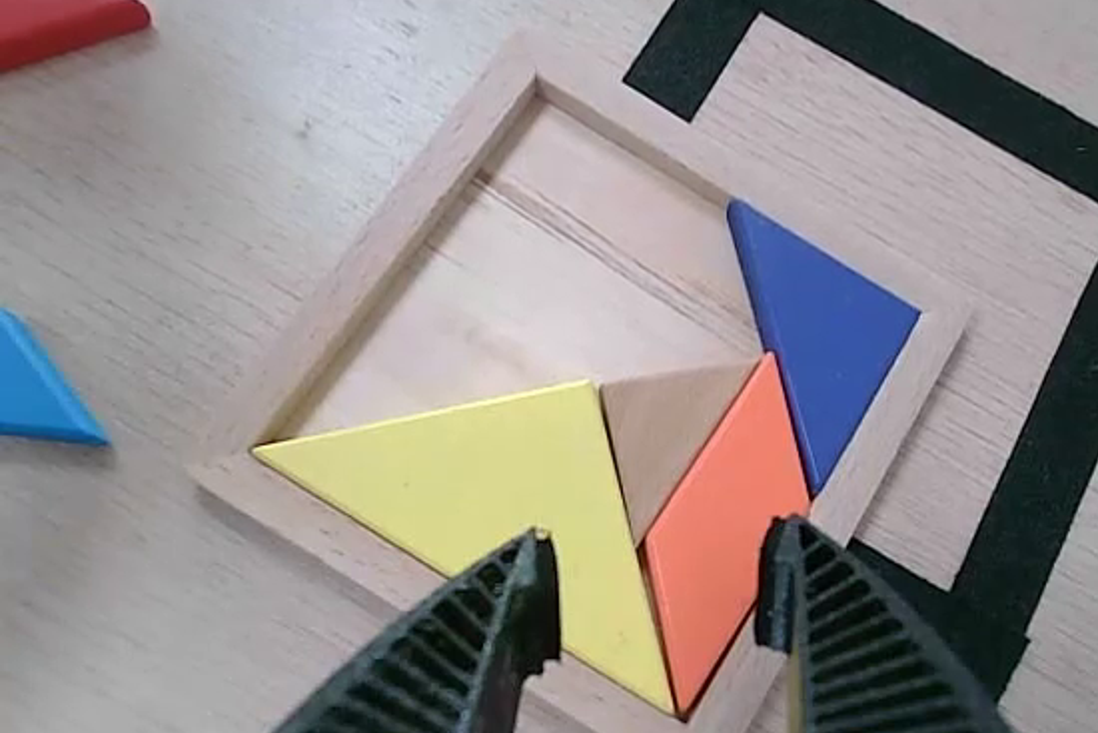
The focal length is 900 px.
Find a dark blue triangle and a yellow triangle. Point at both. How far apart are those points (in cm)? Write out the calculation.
Dark blue triangle: at (829, 332), depth: about 19.7 cm
Yellow triangle: at (490, 496), depth: about 18.1 cm
Gap in the image plane: about 7.9 cm
Depth gap = 19.7 - 18.1 = 1.6 cm
Distance = sqrt(gap in the image plane^2 + depth gap^2) = sqrt(7.9^2 + 1.6^2) = 8.1 cm
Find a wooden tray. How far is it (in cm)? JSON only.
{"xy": [382, 272], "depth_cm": 19.0}
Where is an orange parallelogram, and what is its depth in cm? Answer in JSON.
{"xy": [723, 534], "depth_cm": 18.4}
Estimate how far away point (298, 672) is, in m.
0.18
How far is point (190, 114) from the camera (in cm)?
20.0
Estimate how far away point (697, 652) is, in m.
0.18
